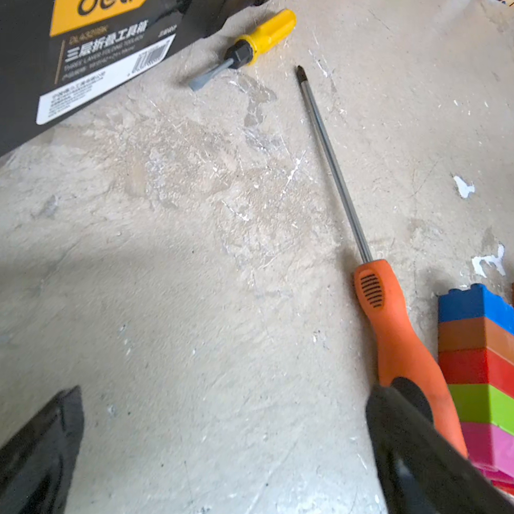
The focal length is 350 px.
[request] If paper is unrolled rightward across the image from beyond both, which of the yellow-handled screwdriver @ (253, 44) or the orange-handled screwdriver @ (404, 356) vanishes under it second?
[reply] The orange-handled screwdriver
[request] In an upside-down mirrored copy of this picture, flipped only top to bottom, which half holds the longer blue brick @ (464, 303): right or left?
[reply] Right
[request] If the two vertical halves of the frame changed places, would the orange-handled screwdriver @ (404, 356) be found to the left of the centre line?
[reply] Yes
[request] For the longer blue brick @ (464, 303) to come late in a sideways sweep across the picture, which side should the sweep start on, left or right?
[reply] Left
